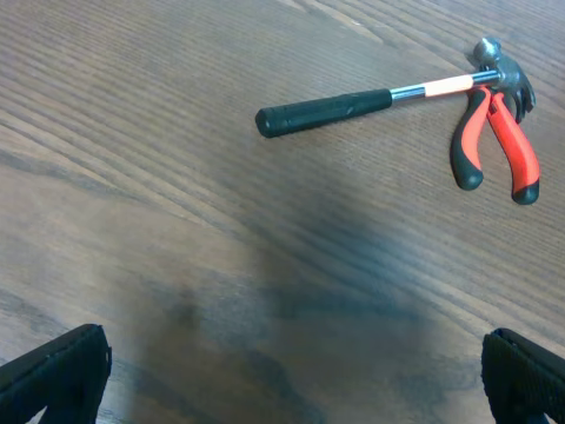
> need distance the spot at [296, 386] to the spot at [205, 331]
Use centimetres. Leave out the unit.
5
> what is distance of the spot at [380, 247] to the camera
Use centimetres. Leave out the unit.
20
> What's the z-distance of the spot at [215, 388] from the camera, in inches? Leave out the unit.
6
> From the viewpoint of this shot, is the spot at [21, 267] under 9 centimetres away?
No
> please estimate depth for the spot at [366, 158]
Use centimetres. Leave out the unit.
22
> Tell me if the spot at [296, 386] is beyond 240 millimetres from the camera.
No
